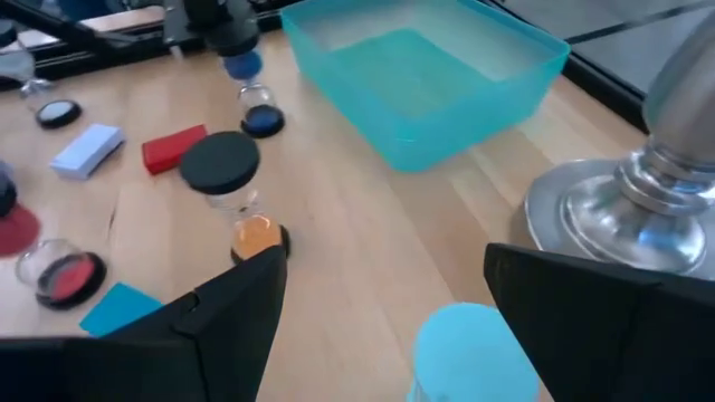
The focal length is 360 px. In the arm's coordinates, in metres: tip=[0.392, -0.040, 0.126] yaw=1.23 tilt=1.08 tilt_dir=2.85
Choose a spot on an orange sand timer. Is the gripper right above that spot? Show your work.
Orange sand timer: pixel (241, 195)
Where the gripper would land: (395, 387)
Offset right in the image ≈ -0.085 m
Offset up in the image ≈ 0.088 m
Image right, in the arm's axes = (cos(yaw), sin(yaw)) = (cos(1.23), sin(1.23)) = (0.334, 0.942)
Image up, in the arm's axes = (-sin(yaw), cos(yaw)) = (-0.942, 0.334)
Move = offset right × image right + offset up × image up = -0.085 × (0.334, 0.942) + 0.088 × (-0.942, 0.334) = (-0.111, -0.051) m
Goal = tip + move = (0.392, -0.040) + (-0.111, -0.051) = (0.281, -0.091) m
Distance to move = √((-0.111)² + (-0.051)²) = 0.122 m
Lined up (within 0.02 m)? 0.122 ≥ 0.02, so no
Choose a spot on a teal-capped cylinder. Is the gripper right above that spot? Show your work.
Teal-capped cylinder: pixel (469, 348)
Where the gripper would land: (395, 387)
Offset right in the image ≈ 0.027 m
Offset up in the image ≈ -0.011 m (measured parallel to the ground, though from here the point appears above the landing spot)
Image right, in the arm's axes = (cos(yaw), sin(yaw)) = (cos(1.23), sin(1.23)) = (0.334, 0.942)
Image up, in the arm's axes = (-sin(yaw), cos(yaw)) = (-0.942, 0.334)
Move = offset right × image right + offset up × image up = 0.027 × (0.334, 0.942) + (-0.011) × (-0.942, 0.334) = (0.019, 0.022) m
Goal = tip + move = (0.392, -0.040) + (0.019, 0.022) = (0.411, -0.018) m
Distance to move = √(0.019² + 0.022²) = 0.029 m
Lined up (within 0.02 m)? 0.029 ≥ 0.02, so no
